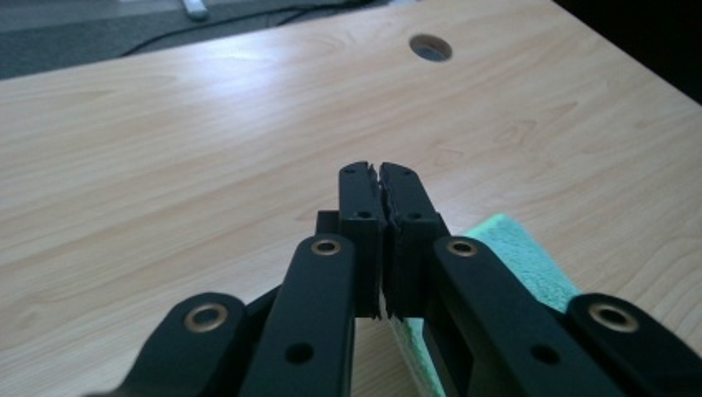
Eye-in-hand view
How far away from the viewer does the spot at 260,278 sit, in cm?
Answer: 22.3cm
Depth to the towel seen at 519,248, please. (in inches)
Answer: 8.2in
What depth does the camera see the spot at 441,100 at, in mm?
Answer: 344mm
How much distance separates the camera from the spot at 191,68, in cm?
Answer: 31.5cm
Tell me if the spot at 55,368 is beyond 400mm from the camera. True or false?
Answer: false
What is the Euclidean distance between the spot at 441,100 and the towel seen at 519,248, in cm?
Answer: 18.4cm
